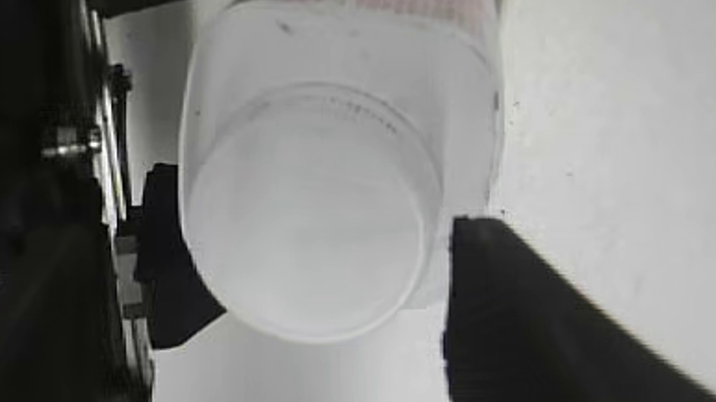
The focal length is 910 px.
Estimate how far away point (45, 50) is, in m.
0.176
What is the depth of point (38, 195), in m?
0.171
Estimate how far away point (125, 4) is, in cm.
17.5
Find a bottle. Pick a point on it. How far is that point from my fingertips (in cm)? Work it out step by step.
Where the fingertips would meet: at (273, 288), depth ≈ 12.1 cm
Bottle: at (342, 123), depth ≈ 13.1 cm
Forward = object depth - fingertip depth = 13.1 - 12.1 = 1.0 cm
Right of the fingertips ≈ 1.0 cm
Down from the fingertips ≈ -2.2 cm
Total distance = √(forward² + right² + down²) = √(1.0² + 1.0² + (-2.2)²) = 2.6 cm
